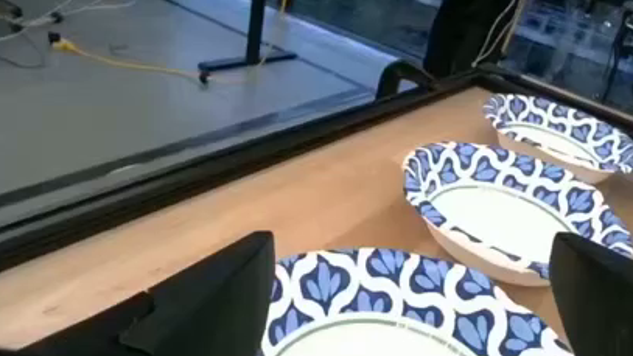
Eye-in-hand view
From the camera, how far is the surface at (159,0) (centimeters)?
408.4 centimeters
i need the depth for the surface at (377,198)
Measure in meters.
0.418 meters
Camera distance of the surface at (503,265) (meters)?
0.304 meters
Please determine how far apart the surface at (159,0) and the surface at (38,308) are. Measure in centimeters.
422.3 centimeters
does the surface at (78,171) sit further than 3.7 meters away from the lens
no
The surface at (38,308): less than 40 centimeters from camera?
yes
